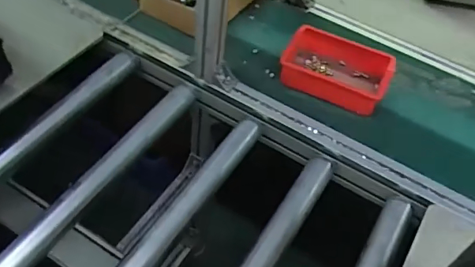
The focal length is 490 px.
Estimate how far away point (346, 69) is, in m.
0.926
